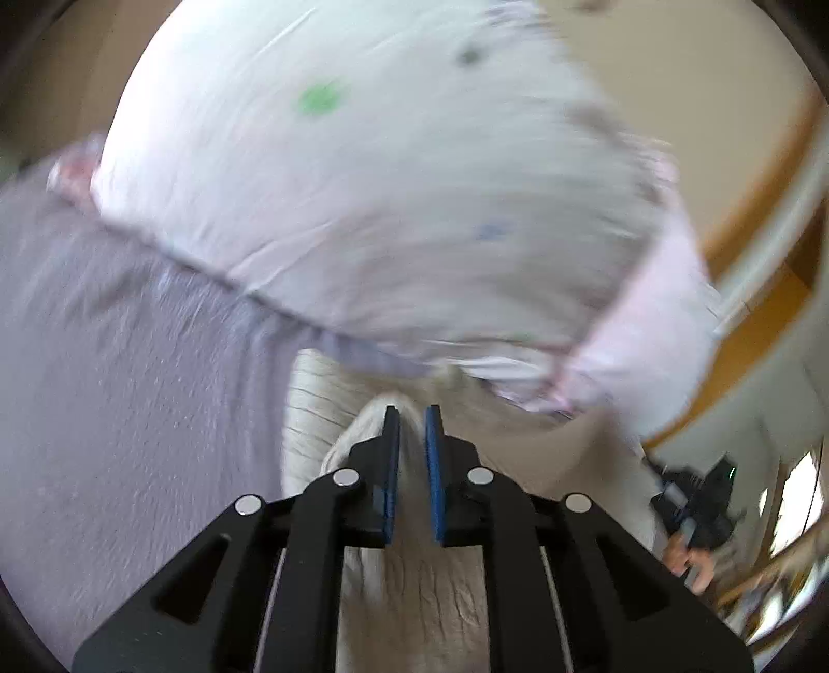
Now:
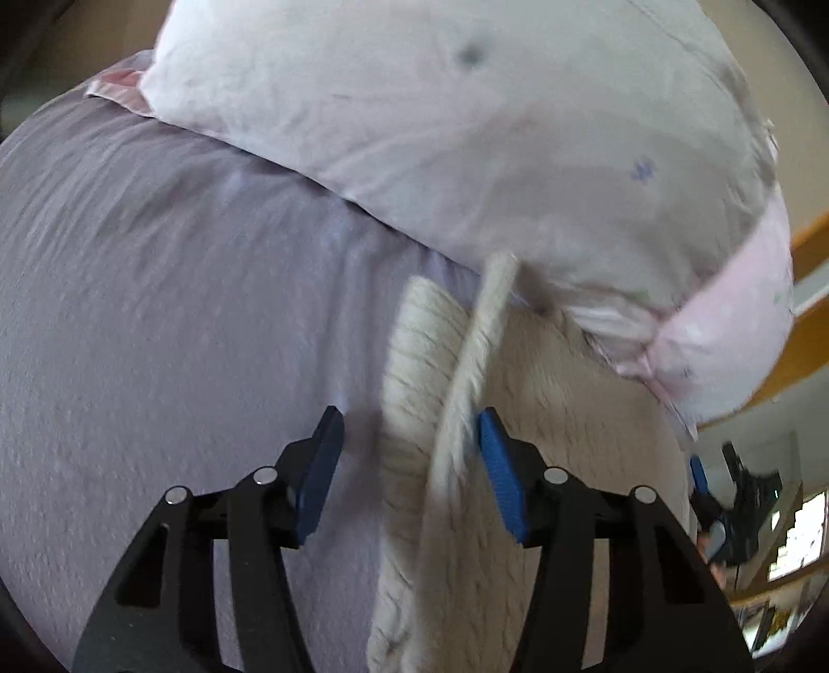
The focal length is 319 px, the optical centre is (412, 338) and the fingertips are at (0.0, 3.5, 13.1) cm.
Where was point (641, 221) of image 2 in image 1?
[501, 275]
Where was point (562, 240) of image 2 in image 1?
[427, 305]
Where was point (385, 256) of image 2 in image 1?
[282, 336]
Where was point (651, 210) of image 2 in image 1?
[508, 263]
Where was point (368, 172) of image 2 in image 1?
[260, 271]
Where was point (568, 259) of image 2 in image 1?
[438, 320]
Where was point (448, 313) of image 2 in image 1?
[332, 375]
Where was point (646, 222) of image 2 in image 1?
[507, 275]
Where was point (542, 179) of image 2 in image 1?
[395, 259]
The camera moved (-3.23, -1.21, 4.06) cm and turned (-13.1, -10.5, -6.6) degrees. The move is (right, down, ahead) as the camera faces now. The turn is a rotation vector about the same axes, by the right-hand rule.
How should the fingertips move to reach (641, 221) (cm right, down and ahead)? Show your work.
Match in image 1: (501, 275)
Lens distortion: too large to triangulate
Depth by eye ≈ 15.2 cm
Right of the camera ≈ 14.3 cm
Down from the camera ≈ -7.3 cm
From the fingertips = (right, down, depth) − fingertips = (14.3, -7.3, 15.2) − (0.0, 3.5, 13.1) = (14.3, -10.8, 2.1) cm
If I closed now, would that point be between the fingertips? no
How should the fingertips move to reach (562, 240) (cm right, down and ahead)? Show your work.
Match in image 1: (427, 305)
Lens distortion: too large to triangulate
Depth by eye ≈ 16.8 cm
Right of the camera ≈ 8.9 cm
Down from the camera ≈ -5.8 cm
From the fingertips = (right, down, depth) − fingertips = (8.9, -5.8, 16.8) − (0.0, 3.5, 13.1) = (8.9, -9.3, 3.7) cm
If I closed now, would that point be between the fingertips? no
